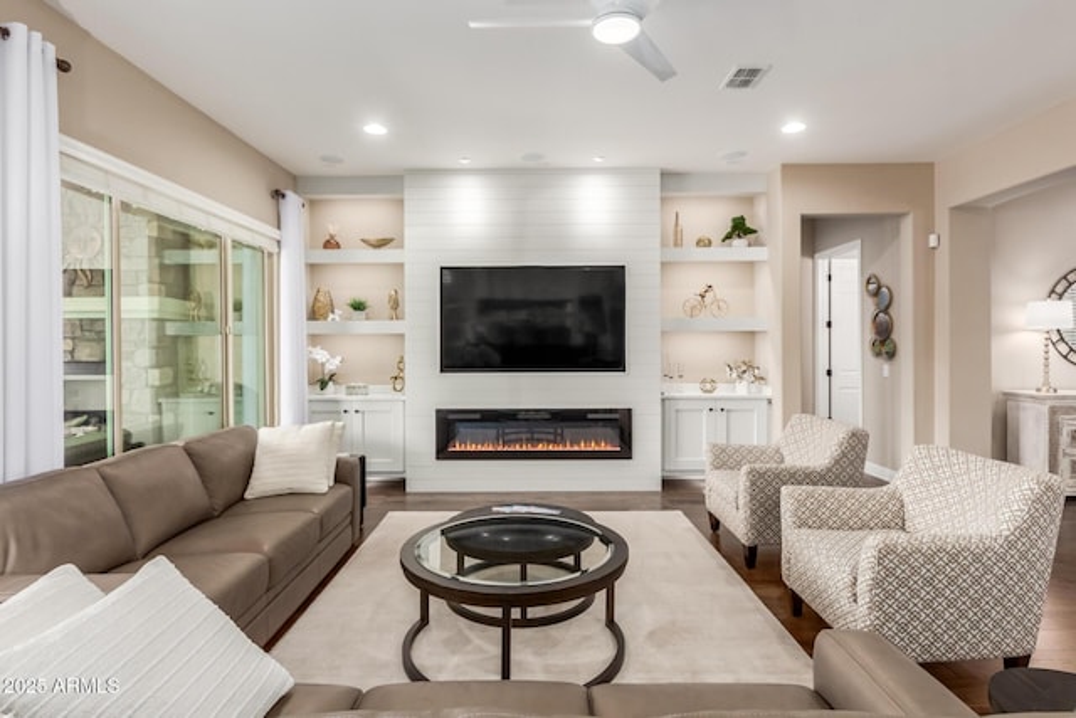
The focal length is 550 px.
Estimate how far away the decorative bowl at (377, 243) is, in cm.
521.1
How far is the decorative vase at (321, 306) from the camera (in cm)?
535.5
